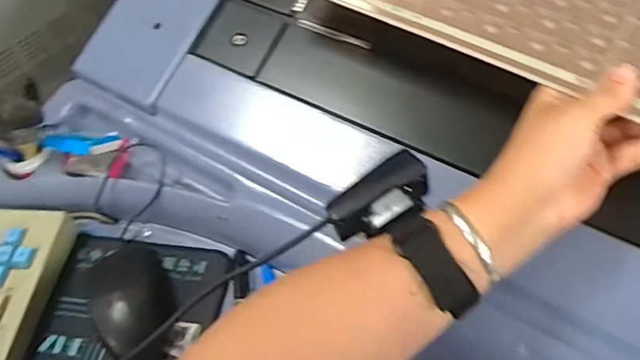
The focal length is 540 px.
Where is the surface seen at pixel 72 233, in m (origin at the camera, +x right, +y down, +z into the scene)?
(-0.242, 0.051, 0.537)

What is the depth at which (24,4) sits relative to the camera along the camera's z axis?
3.065ft

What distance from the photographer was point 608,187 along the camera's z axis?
354 millimetres

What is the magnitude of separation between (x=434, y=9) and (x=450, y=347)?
26.1 cm

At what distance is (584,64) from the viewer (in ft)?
1.165

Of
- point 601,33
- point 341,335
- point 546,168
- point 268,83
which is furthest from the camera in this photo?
point 268,83

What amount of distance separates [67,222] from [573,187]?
17.69 inches

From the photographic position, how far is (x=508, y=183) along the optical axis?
1.058 ft

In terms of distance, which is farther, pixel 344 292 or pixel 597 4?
pixel 597 4

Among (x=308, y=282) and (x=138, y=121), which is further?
(x=138, y=121)

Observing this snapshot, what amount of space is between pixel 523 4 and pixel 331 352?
275mm

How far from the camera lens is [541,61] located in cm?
36.3

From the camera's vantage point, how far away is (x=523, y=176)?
1.051 feet

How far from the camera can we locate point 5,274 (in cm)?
50.1

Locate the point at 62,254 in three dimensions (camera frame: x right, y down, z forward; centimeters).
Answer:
(-24.5, 6.9, 52.6)

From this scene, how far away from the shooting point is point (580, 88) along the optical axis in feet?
1.139

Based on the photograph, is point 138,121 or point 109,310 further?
point 138,121

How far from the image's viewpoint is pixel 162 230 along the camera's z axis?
560 mm

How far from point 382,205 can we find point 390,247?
2.9cm

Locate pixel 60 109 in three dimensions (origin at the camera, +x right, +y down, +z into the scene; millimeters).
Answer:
(-278, -77, 576)

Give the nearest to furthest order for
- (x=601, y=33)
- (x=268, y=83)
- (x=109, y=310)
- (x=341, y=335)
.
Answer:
(x=341, y=335) < (x=601, y=33) < (x=109, y=310) < (x=268, y=83)

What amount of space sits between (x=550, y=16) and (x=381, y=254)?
0.211 metres

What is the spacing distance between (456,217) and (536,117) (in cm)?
9.0
